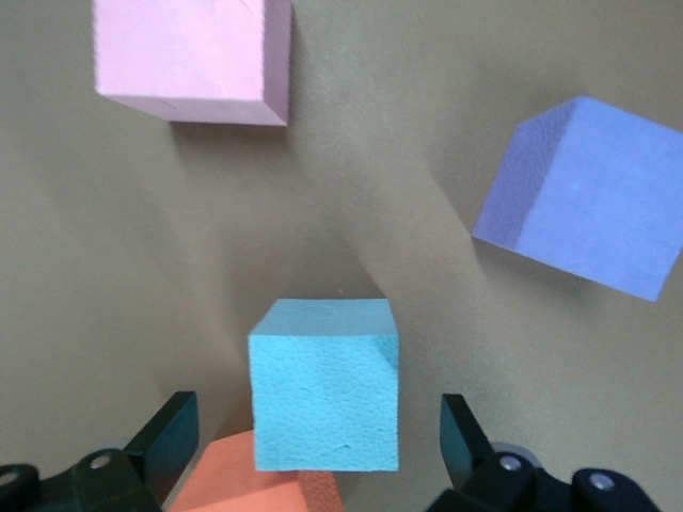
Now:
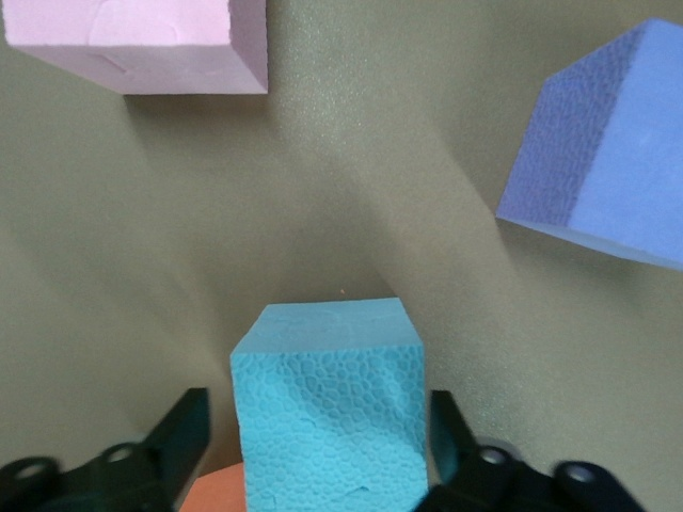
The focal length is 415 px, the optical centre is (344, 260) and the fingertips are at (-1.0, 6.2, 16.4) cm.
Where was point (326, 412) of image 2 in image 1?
[321, 384]
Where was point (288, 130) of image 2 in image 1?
[302, 156]
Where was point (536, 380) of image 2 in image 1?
[501, 374]
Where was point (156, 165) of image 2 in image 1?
[193, 179]
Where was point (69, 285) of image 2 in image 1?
[116, 274]
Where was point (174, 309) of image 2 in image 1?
[201, 298]
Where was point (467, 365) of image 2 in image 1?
[443, 359]
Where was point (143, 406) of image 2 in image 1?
[171, 379]
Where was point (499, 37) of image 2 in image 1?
[481, 88]
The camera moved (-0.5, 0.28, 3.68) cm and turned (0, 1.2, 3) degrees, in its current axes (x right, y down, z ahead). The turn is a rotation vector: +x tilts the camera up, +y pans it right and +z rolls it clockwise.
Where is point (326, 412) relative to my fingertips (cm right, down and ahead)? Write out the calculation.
Match in image 1: (321, 384)
Lens distortion: small
With the camera's turn undone = (321, 384) rotated by (0, -1.2, -3) degrees = (319, 385)
Parallax in y = 385 - 412 = -27 px
Pixels from centre = 385 - 260 = 125 px
Depth = (focal length * move down - pixels from centre * move ahead) / parallax = (415 * 0.28 - 125 * 3.68) / (-27) = (116.2 - 460) / (-27) = -343.8 / (-27) = 12.7 cm
Right of the camera = (x - centre x) * depth / focal length = (326 - 344) * 12.7 / 415 = -0.6 cm
Down from the camera = (y - centre y) * depth / focal length = (412 - 260) * 12.7 / 415 = 4.7 cm
From the fingertips = (right, down, depth) - fingertips = (-0.6, 4.7, 12.7) - (-1.0, 6.2, 16.4) = (0.4, -1.5, -3.7) cm
Would closing now pinch that exact spot? no
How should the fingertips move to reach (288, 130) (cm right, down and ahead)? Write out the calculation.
Match in image 1: (302, 156)
Lens distortion: small
With the camera's turn undone = (302, 156) rotated by (0, -1.2, -3) degrees = (288, 158)
Parallax in y = 158 - 130 = 28 px
Pixels from centre = 158 - 260 = -102 px
Depth = (focal length * move down - pixels from centre * move ahead) / parallax = (415 * 0.28 - (-102) * 3.68) / 28 = (116.2 - (-375.36)) / 28 = 491.56 / 28 = 17.6 cm
Right of the camera = (x - centre x) * depth / focal length = (288 - 344) * 17.6 / 415 = -2.4 cm
Down from the camera = (y - centre y) * depth / focal length = (130 - 260) * 17.6 / 415 = -5.5 cm
From the fingertips = (right, down, depth) - fingertips = (-2.4, -5.5, 17.6) - (-1.0, 6.2, 16.4) = (-1.4, -11.7, 1.2) cm
Would closing now pinch that exact spot? no
